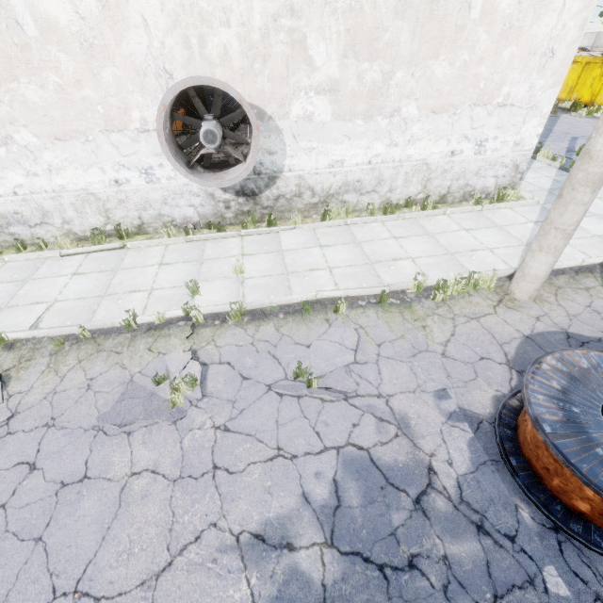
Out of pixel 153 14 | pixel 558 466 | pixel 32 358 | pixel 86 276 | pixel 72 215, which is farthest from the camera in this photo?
pixel 72 215

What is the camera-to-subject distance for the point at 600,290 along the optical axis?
240 inches

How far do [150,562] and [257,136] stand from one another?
7499 mm

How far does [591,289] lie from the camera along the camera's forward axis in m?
6.12

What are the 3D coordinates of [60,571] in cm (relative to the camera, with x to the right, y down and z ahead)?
(-247, 277, 309)

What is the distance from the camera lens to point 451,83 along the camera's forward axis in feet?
24.2

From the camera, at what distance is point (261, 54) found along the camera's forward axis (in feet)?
21.2

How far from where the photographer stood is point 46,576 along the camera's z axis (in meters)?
3.07

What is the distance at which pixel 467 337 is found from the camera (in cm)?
527

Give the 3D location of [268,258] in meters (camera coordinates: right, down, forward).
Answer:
(-0.80, -1.06, 7.42)

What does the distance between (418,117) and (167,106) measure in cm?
603

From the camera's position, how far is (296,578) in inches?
118

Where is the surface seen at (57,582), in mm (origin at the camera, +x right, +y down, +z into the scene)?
(-2455, 2824, 3027)

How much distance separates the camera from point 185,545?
3.21m

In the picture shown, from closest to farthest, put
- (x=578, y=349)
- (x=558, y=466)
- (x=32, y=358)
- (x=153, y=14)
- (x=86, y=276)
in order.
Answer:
(x=558, y=466) < (x=578, y=349) < (x=32, y=358) < (x=153, y=14) < (x=86, y=276)

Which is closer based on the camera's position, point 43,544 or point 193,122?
point 43,544

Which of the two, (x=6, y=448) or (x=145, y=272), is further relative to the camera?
(x=145, y=272)

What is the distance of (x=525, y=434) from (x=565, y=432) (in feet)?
2.19

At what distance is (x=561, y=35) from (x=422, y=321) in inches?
308

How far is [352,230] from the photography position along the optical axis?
8.37m

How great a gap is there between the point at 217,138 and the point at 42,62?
11.6ft

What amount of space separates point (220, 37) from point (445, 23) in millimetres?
4866

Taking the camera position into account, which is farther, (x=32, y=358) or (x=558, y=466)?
(x=32, y=358)
